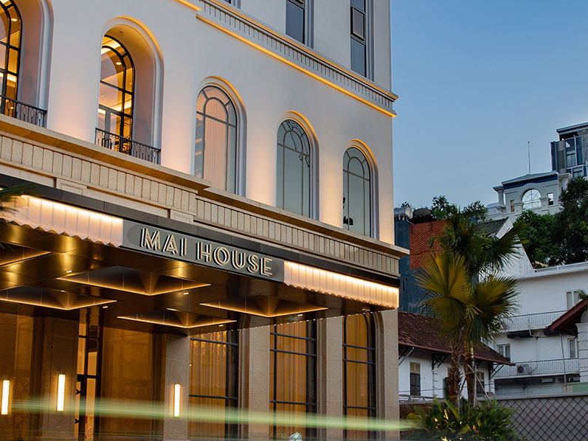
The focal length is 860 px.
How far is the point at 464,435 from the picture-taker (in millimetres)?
20939

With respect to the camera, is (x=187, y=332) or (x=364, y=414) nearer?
(x=187, y=332)

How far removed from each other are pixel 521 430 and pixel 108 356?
28.0 meters

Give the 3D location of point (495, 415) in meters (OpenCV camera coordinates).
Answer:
(5.31, 5.14, 22.15)

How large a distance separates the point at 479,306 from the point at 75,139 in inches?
413

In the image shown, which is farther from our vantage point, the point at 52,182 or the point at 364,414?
the point at 364,414

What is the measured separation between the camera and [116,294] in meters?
18.9

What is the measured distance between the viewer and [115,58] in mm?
21912

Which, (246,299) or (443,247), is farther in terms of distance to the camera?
(443,247)

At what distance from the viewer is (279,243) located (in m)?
23.7

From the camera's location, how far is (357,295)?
65.7 ft

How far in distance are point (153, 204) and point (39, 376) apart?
4742mm

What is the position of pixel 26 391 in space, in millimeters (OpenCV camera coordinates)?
(-6117, 3944, 20083)

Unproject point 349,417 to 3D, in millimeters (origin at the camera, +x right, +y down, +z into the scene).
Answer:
(1664, 5935, 25544)

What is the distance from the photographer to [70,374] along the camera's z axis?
20.7m

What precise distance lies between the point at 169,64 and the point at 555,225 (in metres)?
48.4

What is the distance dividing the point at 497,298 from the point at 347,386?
6.36 metres

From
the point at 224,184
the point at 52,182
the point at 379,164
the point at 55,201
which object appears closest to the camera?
the point at 55,201

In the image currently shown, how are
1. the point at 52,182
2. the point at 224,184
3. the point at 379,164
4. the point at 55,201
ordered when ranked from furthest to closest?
the point at 379,164
the point at 224,184
the point at 52,182
the point at 55,201

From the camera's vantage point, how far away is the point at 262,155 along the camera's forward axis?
79.5 feet

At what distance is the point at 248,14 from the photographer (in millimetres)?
24789

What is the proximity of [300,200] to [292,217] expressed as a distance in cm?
151

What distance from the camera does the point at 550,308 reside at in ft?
178
